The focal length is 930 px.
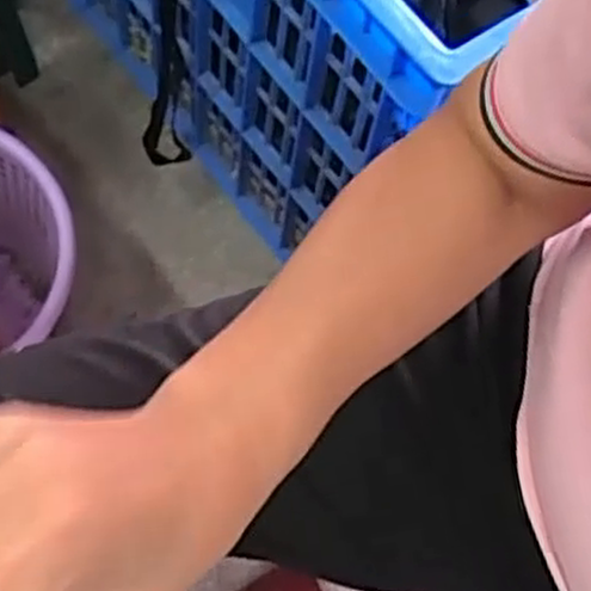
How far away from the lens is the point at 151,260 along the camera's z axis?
1.18 m

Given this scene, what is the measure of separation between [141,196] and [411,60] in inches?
23.17

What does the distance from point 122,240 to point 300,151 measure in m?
0.34

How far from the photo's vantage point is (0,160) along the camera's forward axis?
92.1cm

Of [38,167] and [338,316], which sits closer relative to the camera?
[338,316]

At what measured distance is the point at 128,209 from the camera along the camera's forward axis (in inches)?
46.14

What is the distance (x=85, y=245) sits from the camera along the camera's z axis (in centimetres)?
115.0

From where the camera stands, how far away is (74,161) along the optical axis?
1242 millimetres

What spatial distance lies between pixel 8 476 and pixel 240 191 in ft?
2.87

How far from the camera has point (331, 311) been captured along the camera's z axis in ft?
1.17

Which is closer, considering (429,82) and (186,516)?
(186,516)

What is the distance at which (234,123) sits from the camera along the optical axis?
101.2 centimetres

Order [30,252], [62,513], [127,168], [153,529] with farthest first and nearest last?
[127,168] → [30,252] → [153,529] → [62,513]

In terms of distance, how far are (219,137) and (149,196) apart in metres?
0.15

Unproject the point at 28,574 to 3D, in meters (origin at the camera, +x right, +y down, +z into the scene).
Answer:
(-0.069, 0.073, 0.237)

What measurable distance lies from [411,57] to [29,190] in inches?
18.53

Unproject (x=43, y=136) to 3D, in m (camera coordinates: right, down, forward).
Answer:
(-0.341, -0.215, 1.236)

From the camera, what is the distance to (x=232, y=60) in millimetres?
931

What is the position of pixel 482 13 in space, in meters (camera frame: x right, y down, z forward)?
(0.153, -0.233, 0.787)

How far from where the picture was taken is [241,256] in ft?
3.95

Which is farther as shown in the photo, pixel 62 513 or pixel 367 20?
pixel 367 20

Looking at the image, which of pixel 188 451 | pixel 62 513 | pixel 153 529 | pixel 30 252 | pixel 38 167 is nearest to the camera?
pixel 62 513

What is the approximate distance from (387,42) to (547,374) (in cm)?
31.9
